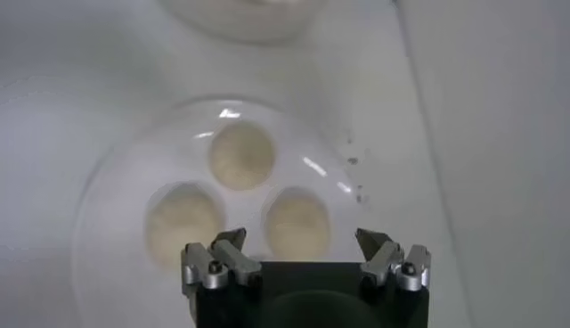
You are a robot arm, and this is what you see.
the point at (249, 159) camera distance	35 centimeters
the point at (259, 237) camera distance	34 centimeters
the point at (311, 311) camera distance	13 centimeters
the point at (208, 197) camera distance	33 centimeters
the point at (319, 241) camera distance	35 centimeters
